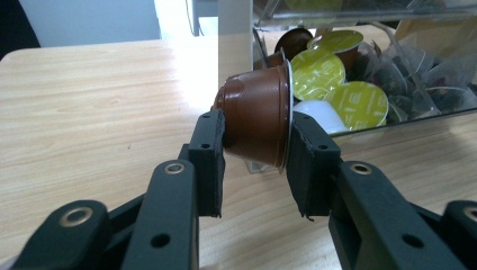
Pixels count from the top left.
From the viewpoint of this photo, the brown coffee capsule near (x=252, y=98) is 95mm away.
The maximum extent of the brown coffee capsule near (x=252, y=98) is roughly 38mm.
A grasp on the brown coffee capsule near (x=252, y=98) requires a jaw opening of about 26mm.
